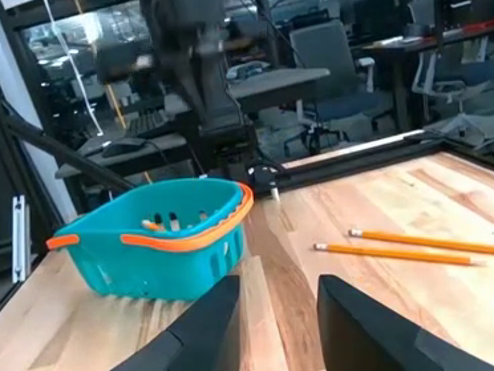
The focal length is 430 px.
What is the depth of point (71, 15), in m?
3.170
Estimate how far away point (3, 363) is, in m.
0.467
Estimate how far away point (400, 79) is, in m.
3.128
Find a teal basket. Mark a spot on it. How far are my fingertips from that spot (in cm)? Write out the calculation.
Where the fingertips would meet: pixel (282, 292), depth ≈ 10.9 cm
Teal basket: pixel (153, 246), depth ≈ 43.8 cm
Ahead = object depth - fingertip depth = 43.8 - 10.9 = 32.9 cm
Right of the fingertips ≈ -9.9 cm
Down from the fingertips ≈ 0.9 cm
Straight-line distance = sqrt(ahead^2 + right^2 + down^2) = sqrt(32.9^2 + (-9.9)^2 + 0.9^2) = 34.4 cm
